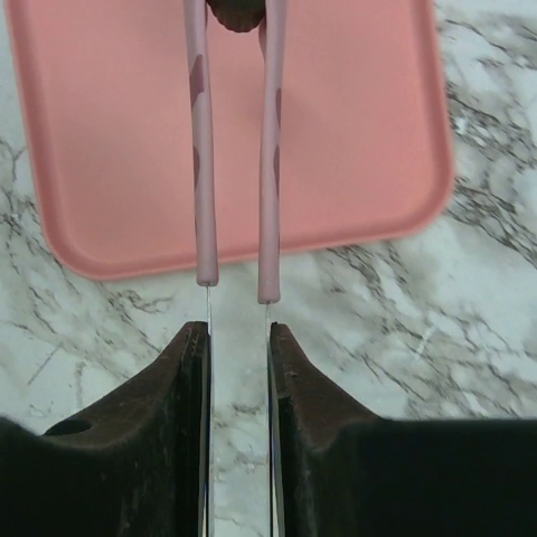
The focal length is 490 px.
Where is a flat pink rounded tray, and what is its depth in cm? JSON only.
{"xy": [341, 135], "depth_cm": 26.3}
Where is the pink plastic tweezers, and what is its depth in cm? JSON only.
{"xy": [270, 151], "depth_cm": 14.1}
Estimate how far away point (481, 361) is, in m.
0.270
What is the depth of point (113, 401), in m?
0.086
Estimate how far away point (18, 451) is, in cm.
3.6
